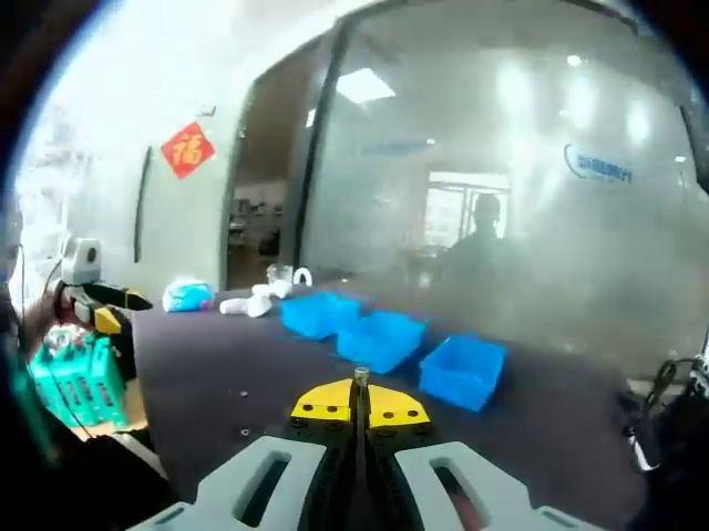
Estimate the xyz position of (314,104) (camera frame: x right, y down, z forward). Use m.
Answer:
(-0.237, -0.757, 0.834)

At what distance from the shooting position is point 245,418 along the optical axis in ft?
0.717

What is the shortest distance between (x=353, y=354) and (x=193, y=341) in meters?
0.317

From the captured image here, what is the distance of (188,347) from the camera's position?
0.324 m

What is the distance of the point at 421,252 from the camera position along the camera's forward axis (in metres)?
0.685

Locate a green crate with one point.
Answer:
[72, 382]

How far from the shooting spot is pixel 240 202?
143.2 centimetres

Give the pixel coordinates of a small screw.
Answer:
(360, 378)

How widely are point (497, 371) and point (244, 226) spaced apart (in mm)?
1656

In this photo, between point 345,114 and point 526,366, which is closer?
point 526,366

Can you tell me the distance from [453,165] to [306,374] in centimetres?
63.9

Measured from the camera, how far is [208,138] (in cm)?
118.8

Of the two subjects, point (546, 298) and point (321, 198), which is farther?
point (321, 198)

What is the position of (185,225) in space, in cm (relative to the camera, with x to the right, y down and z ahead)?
(-126.8, -33.8, 125.8)

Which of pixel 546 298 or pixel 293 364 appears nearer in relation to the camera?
pixel 293 364

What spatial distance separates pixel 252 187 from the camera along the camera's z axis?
4.381 feet

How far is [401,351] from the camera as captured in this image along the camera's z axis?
39.2 centimetres

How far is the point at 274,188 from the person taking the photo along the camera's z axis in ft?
3.997

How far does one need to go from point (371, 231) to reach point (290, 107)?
3.228ft
